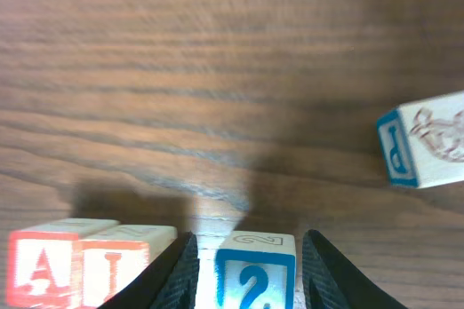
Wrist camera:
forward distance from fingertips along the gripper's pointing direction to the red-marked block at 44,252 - 0.015 meters.
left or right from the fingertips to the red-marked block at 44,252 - Left.
